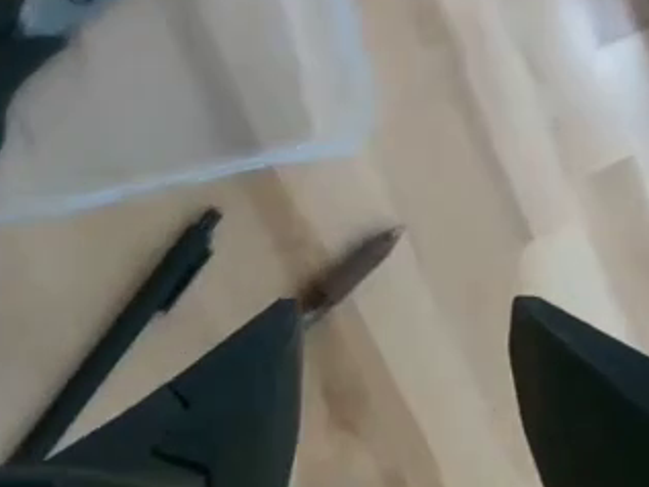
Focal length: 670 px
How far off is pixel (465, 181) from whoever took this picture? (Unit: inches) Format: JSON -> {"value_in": 11.8}
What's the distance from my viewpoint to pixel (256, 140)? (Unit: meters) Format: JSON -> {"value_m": 0.268}
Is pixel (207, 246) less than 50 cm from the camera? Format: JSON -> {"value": true}
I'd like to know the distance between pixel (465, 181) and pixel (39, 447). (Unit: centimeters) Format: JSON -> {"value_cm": 20.0}
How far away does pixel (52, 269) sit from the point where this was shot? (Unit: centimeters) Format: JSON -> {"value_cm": 24.3}
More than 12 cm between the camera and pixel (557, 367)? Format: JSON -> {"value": false}
